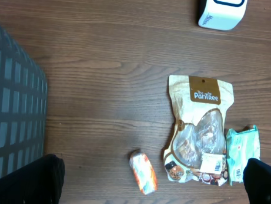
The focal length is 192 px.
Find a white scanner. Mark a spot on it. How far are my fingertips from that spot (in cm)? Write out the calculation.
Where the fingertips would meet: pixel (150, 166), depth ≈ 9.5 cm
White scanner: pixel (222, 10), depth ≈ 39.7 cm
Ahead = object depth - fingertip depth = 39.7 - 9.5 = 30.2 cm
Right of the fingertips ≈ 14.8 cm
Down from the fingertips ≈ -21.8 cm
Distance = √(ahead² + right² + down²) = √(30.2² + 14.8² + (-21.8)²) = 40.1 cm
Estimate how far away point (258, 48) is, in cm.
47.1
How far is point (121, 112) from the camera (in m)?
0.405
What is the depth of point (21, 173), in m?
0.071
